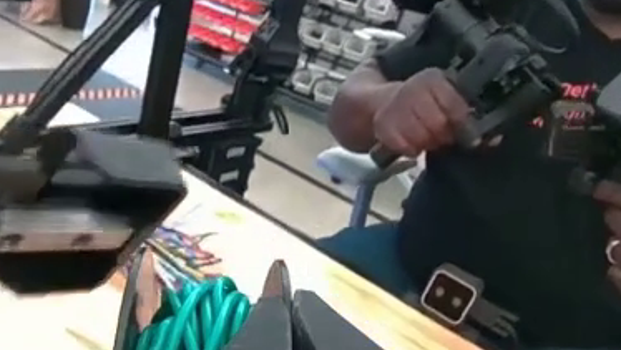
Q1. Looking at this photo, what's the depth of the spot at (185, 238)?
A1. 19.9 in.

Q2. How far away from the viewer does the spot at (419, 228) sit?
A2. 33.7 in.

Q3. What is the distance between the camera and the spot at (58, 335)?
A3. 14.3 in.

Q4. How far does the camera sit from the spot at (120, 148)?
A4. 5.0 in.

